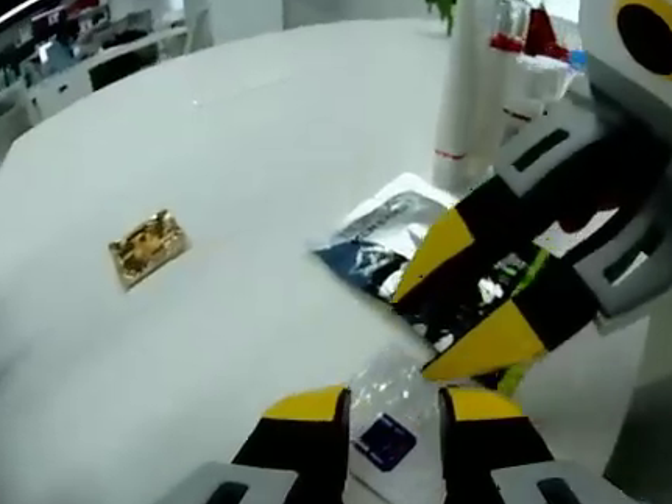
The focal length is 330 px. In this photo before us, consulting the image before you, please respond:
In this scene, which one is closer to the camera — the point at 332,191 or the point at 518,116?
the point at 518,116

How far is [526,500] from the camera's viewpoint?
0.044 metres

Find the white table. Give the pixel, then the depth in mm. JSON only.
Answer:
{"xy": [186, 364], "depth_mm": 169}

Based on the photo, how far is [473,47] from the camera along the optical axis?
18.0 cm

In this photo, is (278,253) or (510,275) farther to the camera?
(278,253)

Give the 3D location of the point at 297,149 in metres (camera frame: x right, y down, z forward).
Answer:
(-0.042, -0.105, 0.329)

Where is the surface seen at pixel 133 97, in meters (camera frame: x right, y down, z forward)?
(-0.453, -0.321, 0.563)

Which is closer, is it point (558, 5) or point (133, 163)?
point (133, 163)

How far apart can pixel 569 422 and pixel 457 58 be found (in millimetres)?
241

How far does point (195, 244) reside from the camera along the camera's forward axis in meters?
0.237

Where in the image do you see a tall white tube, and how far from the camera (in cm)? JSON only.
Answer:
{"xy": [463, 85], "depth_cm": 20.3}

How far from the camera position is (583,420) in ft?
0.412

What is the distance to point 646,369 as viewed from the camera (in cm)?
13.4

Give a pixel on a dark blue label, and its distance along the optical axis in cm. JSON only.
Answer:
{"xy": [387, 440], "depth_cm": 13.7}

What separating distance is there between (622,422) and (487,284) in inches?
5.08

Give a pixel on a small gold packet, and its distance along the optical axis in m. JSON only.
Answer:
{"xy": [148, 245], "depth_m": 0.237}

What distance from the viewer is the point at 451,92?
0.212m

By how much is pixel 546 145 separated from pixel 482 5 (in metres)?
0.142

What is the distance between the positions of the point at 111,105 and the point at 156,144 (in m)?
0.375

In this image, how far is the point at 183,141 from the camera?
36.5 cm

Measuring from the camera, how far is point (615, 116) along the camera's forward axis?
0.083m
